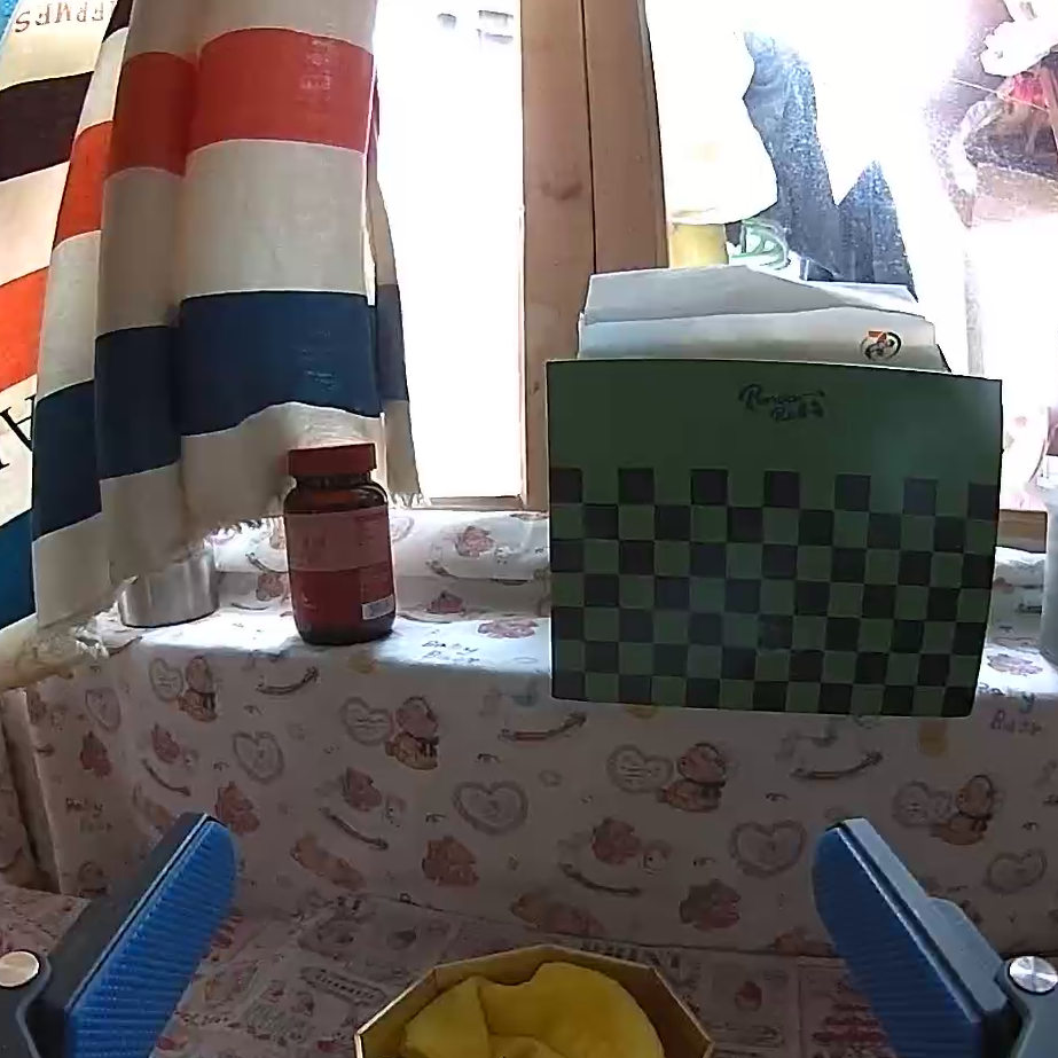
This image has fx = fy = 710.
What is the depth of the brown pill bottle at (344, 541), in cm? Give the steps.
Physical size: about 5.5 cm
Opposite edges: (286, 546), (390, 538)
Size in the image = sqrt((390 - 286)^2 + (546 - 538)^2) = 104 px
Distance = focal length * physical size / size in the image = 710 * 5.5 / 104 = 37.5 cm
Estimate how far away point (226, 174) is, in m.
0.257
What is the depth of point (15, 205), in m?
0.287
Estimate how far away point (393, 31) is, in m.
0.530
